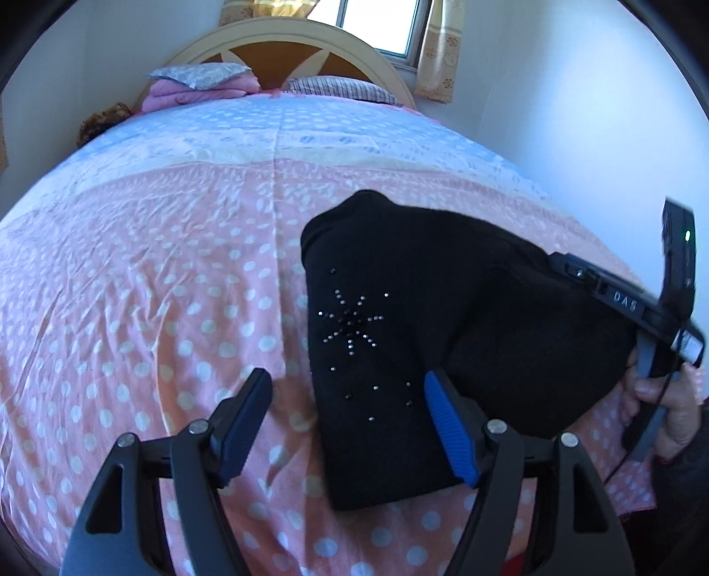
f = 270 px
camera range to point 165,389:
99 millimetres
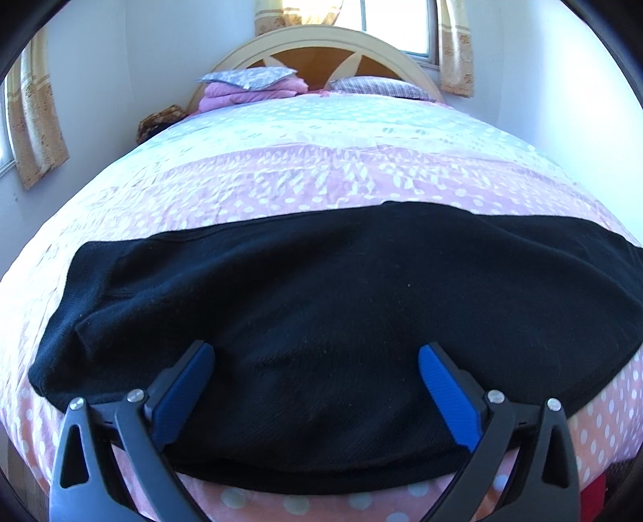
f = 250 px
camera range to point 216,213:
208 millimetres
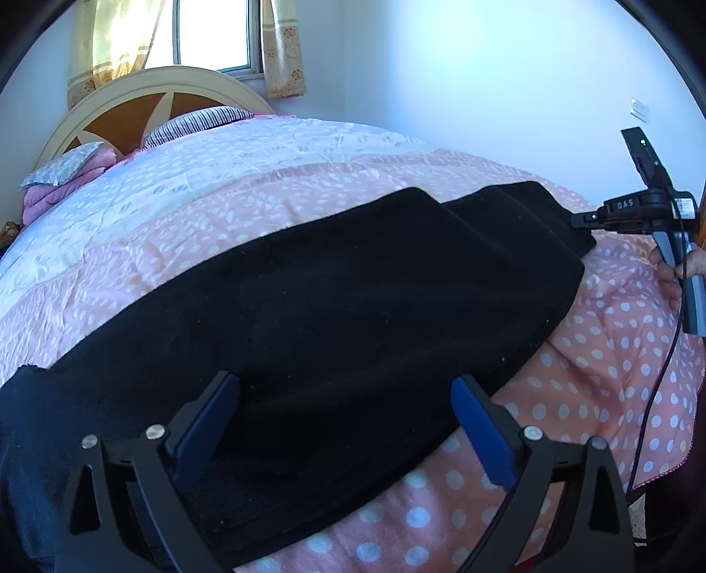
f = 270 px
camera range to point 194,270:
151 millimetres
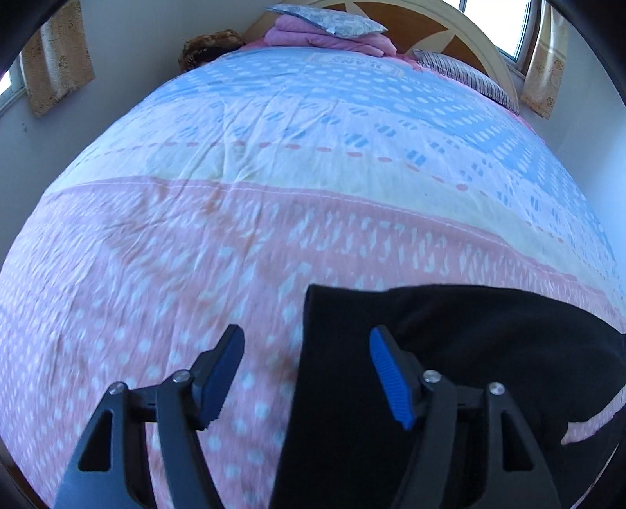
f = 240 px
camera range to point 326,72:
433 millimetres
